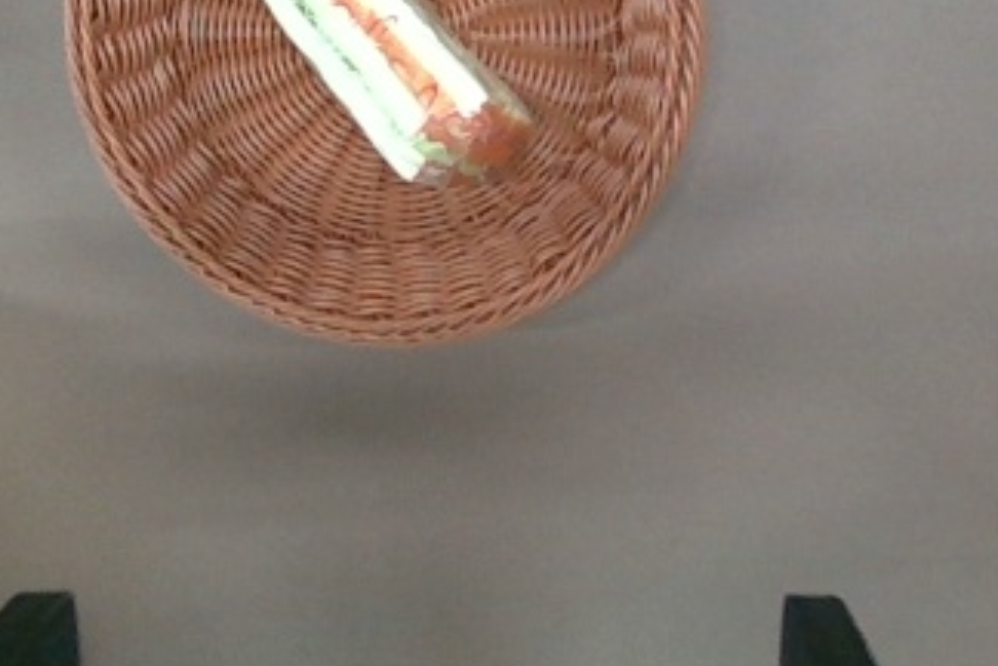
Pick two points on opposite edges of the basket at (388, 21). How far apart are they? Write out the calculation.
Physical size ≈ 29.0 cm
Edge pixels: (66, 21), (700, 21)
Apparent size = 700 - 66 = 634 px
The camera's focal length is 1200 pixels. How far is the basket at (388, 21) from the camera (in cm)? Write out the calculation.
Depth = focal length · physical size / apparent size = 1200 · 29.0 / 634 = 54.9 cm
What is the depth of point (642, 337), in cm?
63.9
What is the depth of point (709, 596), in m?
0.679
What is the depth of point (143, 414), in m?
0.655
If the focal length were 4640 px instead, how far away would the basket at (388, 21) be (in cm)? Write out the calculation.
Depth = focal length · physical size / apparent size = 4640 · 29.0 / 634 = 212.2 cm
